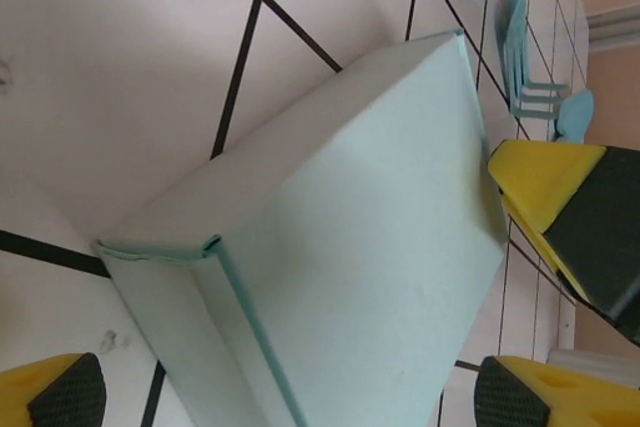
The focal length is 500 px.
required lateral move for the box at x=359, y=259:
right
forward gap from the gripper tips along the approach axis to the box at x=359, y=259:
4.1 centimetres
